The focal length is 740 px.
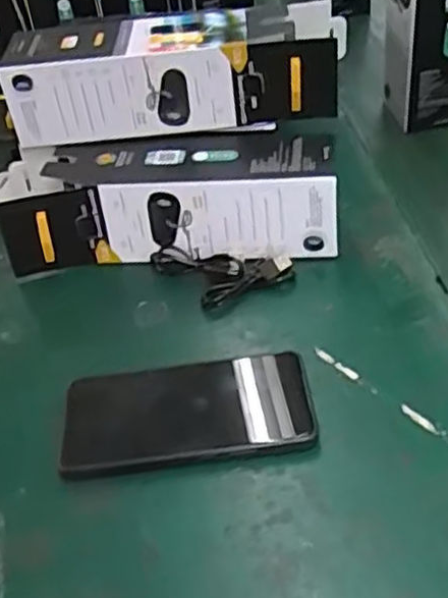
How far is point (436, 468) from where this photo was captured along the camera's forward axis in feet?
1.48

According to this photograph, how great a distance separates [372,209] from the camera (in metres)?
0.64

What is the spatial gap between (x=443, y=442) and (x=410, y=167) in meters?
0.34

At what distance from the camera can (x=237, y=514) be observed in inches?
17.37

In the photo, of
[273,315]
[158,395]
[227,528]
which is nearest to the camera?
[227,528]

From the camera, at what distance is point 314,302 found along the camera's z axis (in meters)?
0.57

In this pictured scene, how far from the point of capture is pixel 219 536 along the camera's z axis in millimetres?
434

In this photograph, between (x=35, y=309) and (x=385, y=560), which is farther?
(x=35, y=309)

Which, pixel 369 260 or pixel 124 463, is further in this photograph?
pixel 369 260

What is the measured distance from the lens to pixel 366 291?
22.10 inches

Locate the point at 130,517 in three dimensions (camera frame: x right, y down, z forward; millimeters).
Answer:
(-56, 131, 449)

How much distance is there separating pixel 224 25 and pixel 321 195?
0.548 ft

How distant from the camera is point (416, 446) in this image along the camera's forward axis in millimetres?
464

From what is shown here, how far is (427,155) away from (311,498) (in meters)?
0.41

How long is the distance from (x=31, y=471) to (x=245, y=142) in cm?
30.7

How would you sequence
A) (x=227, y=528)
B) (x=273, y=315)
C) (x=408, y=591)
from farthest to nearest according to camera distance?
1. (x=273, y=315)
2. (x=227, y=528)
3. (x=408, y=591)

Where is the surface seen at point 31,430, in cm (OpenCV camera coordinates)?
(-12.8, 8.7, 49.4)

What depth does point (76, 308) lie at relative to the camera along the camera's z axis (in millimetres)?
587

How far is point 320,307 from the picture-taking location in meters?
0.56

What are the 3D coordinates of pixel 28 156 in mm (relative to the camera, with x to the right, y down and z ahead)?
(-168, -122, 629)

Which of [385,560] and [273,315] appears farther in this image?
[273,315]

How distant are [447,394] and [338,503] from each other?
0.11m

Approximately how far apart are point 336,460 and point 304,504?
0.124ft
